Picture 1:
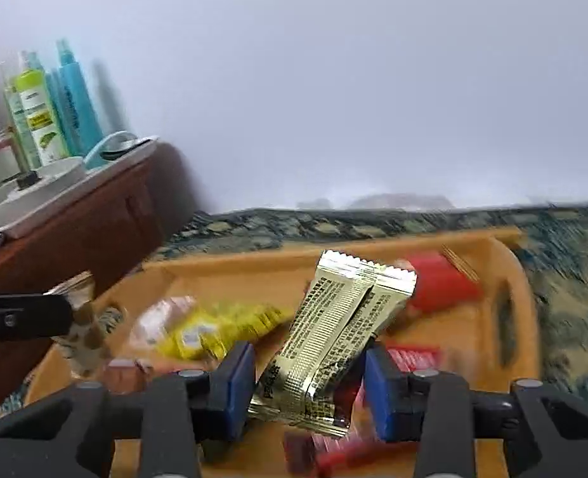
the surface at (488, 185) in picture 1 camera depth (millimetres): 541
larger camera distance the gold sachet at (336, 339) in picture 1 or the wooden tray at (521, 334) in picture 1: wooden tray
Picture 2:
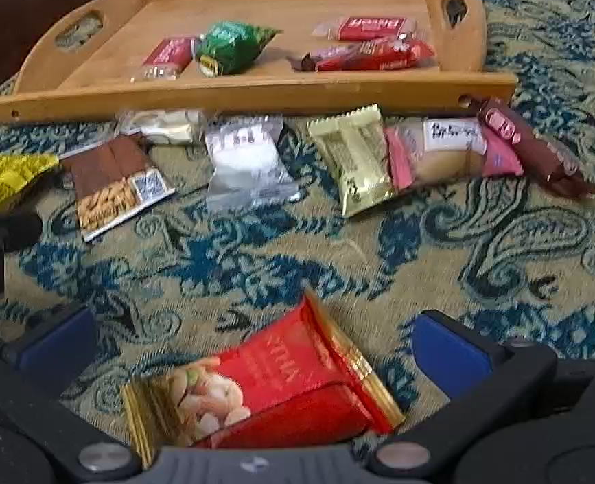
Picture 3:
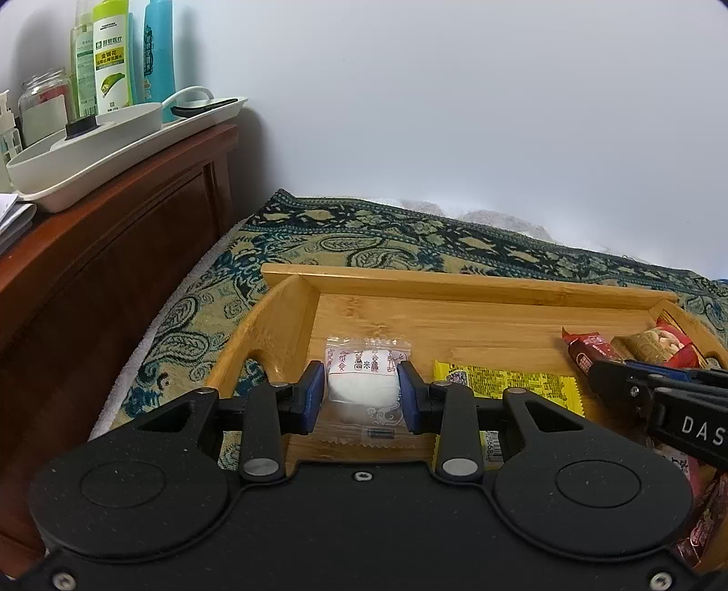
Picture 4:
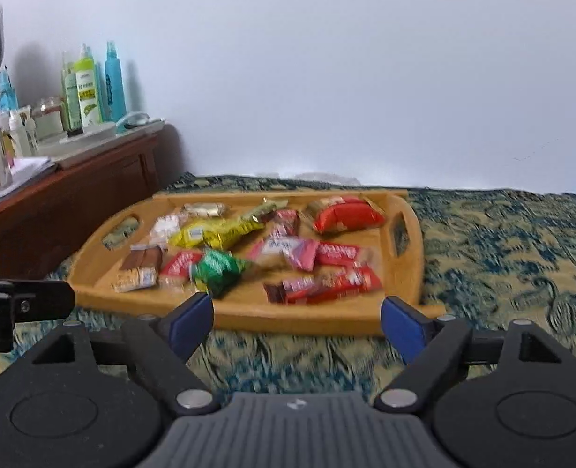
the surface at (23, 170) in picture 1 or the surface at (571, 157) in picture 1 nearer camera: surface at (571, 157) in picture 1
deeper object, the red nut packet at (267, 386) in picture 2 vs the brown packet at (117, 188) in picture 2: brown packet
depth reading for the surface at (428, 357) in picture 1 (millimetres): 274
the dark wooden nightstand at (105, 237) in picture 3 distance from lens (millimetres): 176
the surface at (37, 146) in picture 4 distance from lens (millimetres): 494
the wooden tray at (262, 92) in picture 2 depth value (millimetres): 292
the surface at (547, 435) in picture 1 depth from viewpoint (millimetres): 65
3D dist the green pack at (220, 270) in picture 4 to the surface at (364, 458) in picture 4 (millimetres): 261
